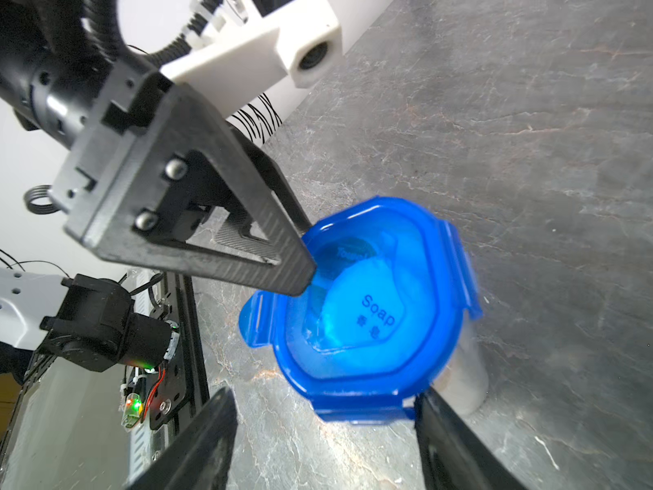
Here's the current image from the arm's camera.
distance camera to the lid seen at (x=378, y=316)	10.8 cm.
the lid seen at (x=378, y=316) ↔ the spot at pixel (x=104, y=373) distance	59.6 cm.
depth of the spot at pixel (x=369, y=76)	45.9 cm.
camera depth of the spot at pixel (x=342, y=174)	38.3 cm.
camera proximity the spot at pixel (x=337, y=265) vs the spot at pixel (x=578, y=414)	The spot at pixel (x=337, y=265).
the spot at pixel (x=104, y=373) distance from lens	48.8 cm.
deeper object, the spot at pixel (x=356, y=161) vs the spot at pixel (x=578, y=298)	The spot at pixel (x=356, y=161).
